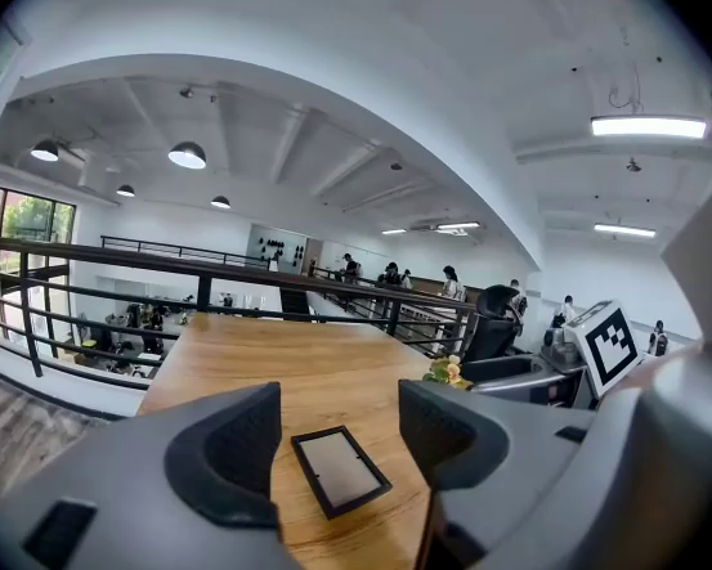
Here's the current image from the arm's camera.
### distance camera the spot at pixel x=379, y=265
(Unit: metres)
Looks like 6.09 metres.

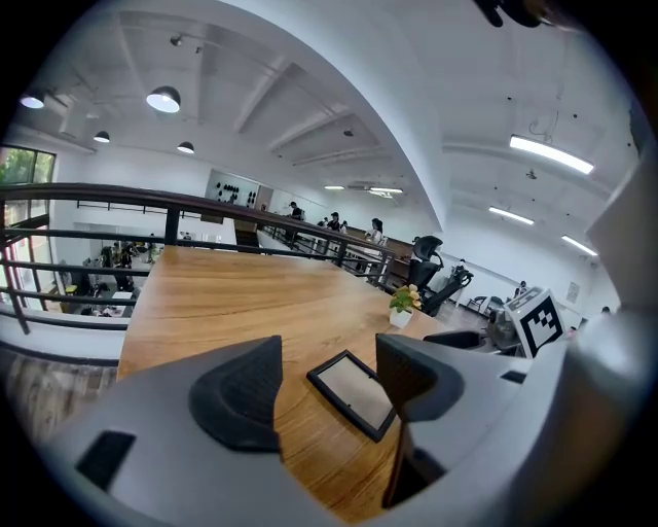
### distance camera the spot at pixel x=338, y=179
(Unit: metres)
Looks like 5.63 metres.

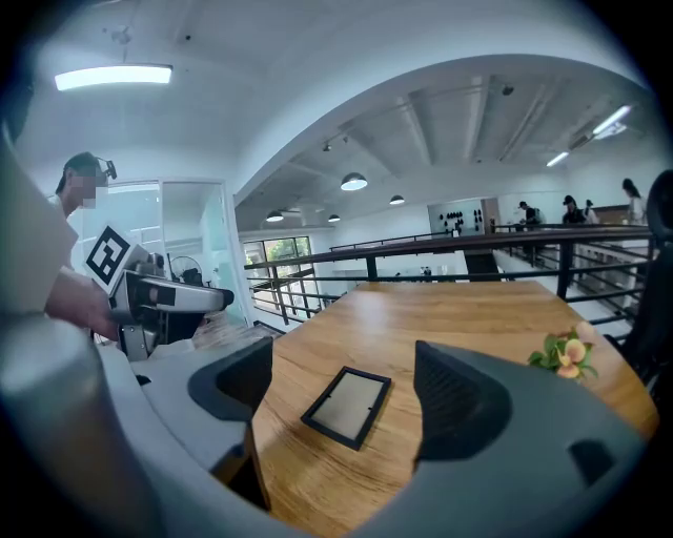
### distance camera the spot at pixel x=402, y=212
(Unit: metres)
Looks like 5.54 metres.

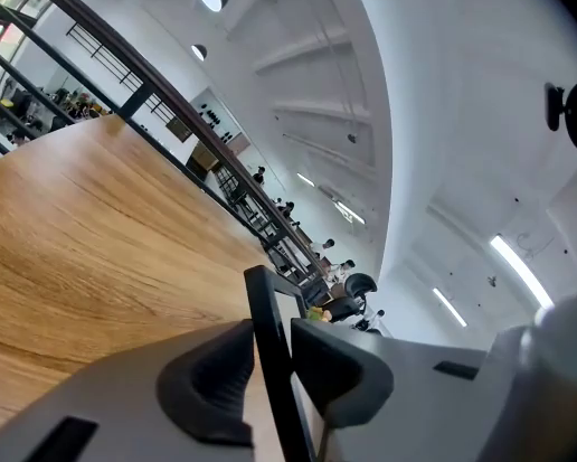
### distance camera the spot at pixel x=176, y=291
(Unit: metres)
Looks like 0.23 metres.

